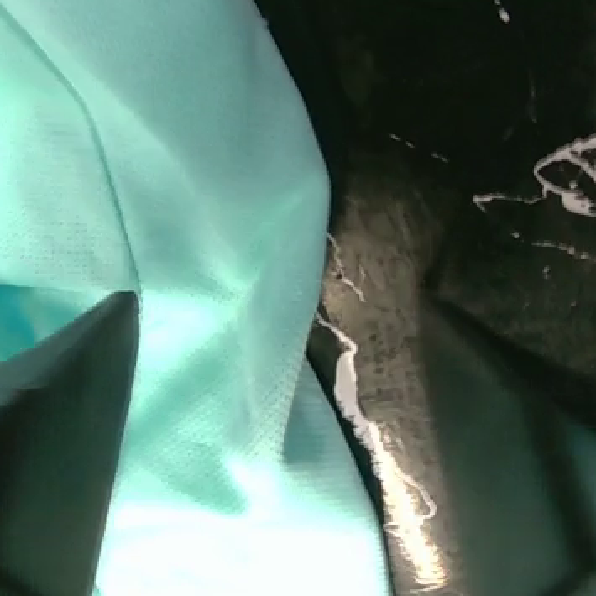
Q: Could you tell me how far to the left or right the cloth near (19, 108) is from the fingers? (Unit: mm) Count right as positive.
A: -51
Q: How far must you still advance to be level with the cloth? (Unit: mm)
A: 21
